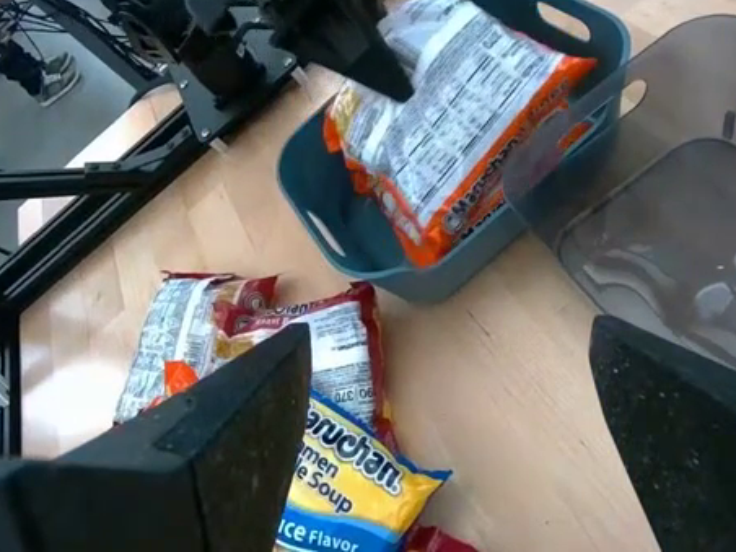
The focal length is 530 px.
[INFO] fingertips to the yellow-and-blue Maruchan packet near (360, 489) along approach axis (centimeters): 11
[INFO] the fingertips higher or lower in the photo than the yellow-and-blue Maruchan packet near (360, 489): higher
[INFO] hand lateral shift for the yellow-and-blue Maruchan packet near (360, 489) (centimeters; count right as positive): -3
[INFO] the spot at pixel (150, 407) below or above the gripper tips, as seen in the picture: below
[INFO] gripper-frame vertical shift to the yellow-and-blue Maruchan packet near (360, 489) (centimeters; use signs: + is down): 14
